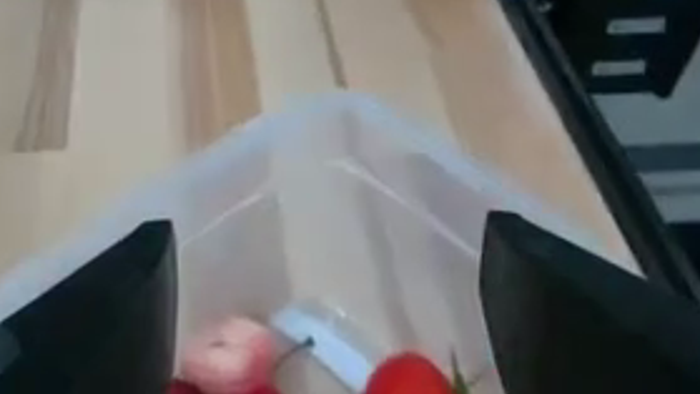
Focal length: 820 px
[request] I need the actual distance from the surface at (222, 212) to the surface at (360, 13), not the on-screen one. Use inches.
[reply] approximately 8.9 in
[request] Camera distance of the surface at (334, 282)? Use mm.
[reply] approximately 314 mm
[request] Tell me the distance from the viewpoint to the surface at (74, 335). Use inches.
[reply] approximately 2.8 in
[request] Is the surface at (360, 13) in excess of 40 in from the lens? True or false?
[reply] false
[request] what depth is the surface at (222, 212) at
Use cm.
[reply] approximately 25.3 cm
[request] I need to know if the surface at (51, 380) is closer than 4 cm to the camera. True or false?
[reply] false
